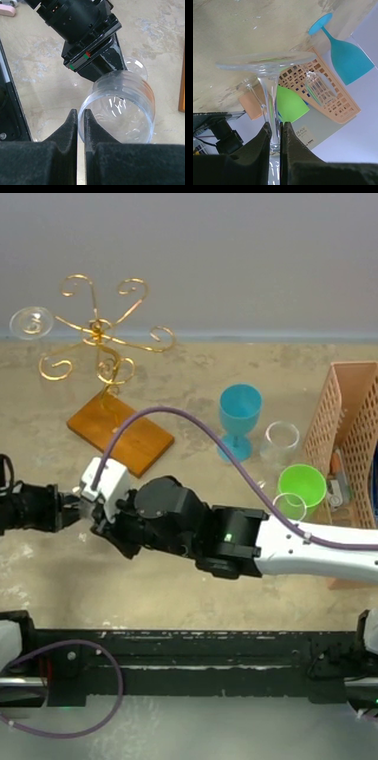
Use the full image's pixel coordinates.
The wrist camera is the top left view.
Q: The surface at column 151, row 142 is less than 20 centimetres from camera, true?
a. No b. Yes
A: a
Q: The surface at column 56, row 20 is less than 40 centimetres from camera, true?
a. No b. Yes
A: b
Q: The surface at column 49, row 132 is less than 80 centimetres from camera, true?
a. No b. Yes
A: b
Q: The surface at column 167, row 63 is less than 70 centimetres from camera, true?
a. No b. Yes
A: b
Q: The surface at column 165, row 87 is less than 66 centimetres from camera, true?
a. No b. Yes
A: b
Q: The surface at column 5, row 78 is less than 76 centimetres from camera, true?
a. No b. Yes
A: b
